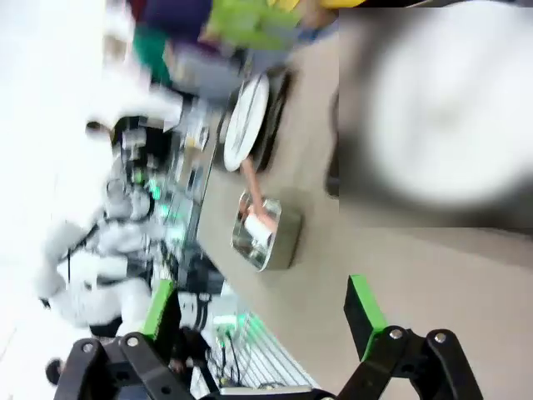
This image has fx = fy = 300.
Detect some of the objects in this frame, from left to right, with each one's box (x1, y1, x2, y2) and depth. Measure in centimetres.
black tray: [213, 68, 291, 172]; 71.3 cm
white plate: [224, 75, 269, 172]; 84.4 cm
metal container: [231, 192, 302, 272]; 50.4 cm

